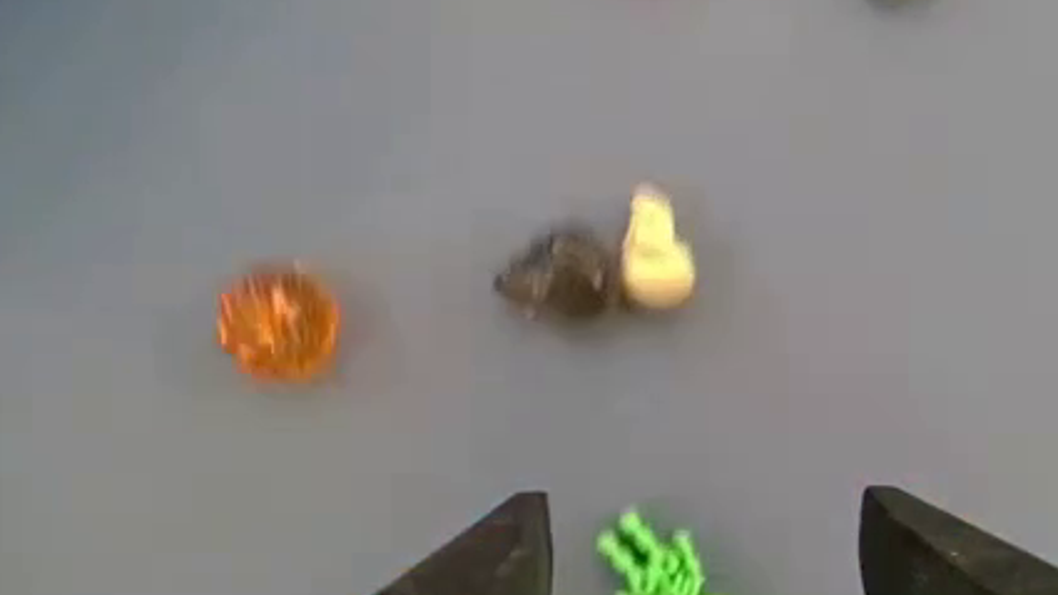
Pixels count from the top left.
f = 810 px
- how wide the orange pumpkin bead near (277, 319) is?
- 0.025 metres.
- How far into the scene is the dark trinket near (551, 275), counting from the camera?
- 0.163 metres.
- Kindly provide the distance between the dark trinket near (551, 275) and the orange pumpkin bead near (277, 319).
- 0.056 metres.
